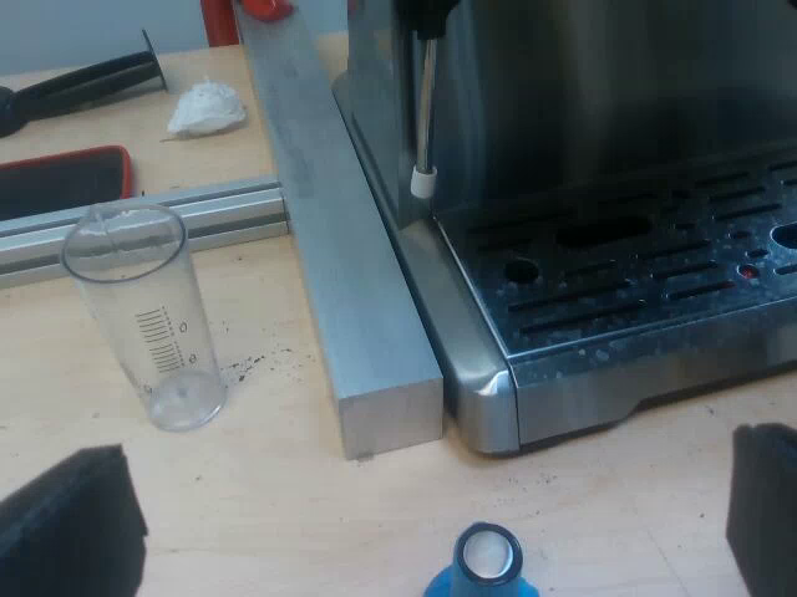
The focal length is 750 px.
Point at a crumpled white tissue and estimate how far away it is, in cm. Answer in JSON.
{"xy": [206, 110], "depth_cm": 57.1}
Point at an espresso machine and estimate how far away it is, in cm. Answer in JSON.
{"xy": [598, 187], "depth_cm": 44.0}
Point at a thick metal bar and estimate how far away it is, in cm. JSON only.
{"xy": [336, 236], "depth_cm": 42.1}
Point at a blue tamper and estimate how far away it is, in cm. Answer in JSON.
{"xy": [486, 562], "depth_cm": 27.8}
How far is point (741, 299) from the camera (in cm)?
37.7
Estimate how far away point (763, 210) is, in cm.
42.4
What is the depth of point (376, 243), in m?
0.416
